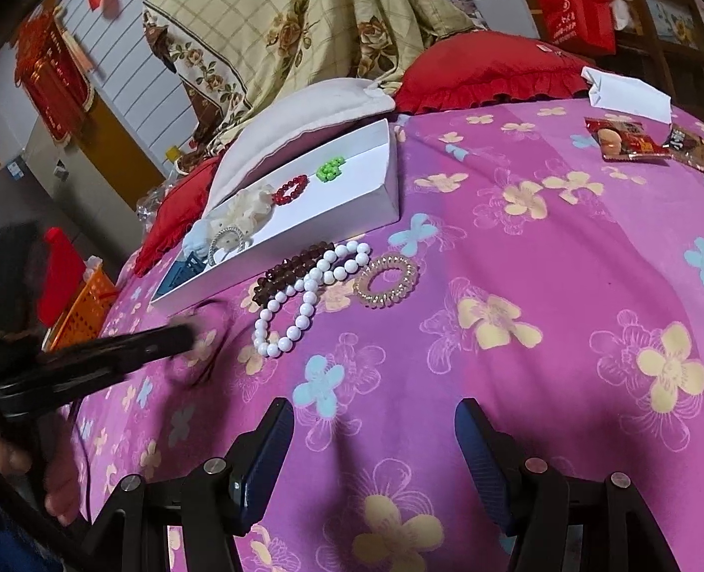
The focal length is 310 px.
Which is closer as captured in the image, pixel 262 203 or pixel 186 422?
pixel 186 422

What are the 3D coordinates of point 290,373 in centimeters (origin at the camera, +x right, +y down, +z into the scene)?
(-3.8, 5.3, 18.2)

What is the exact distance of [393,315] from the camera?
173 millimetres

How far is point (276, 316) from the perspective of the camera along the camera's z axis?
231 mm

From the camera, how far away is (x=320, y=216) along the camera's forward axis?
23.6 centimetres

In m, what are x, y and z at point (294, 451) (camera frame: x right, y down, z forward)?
(-0.031, 0.085, 0.142)

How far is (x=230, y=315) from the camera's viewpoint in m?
0.271

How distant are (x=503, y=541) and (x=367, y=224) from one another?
223mm

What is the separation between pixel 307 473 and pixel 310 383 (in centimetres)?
5.3

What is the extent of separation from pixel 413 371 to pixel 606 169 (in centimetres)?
21.8

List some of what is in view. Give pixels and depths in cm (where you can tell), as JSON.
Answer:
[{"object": "cream pillow", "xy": [307, 115], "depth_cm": 47.3}, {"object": "orange basket", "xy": [83, 306]}, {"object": "white paper bag", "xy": [628, 93]}, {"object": "red pillow", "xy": [486, 69]}]

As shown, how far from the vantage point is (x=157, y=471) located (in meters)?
0.182

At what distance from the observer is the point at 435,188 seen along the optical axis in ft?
0.796

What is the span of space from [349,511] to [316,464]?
0.030 meters

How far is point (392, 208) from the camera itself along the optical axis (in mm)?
229

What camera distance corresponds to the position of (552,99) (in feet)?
0.955

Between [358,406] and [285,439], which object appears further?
[358,406]

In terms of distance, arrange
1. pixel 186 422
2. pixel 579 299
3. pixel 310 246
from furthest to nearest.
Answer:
pixel 310 246, pixel 186 422, pixel 579 299
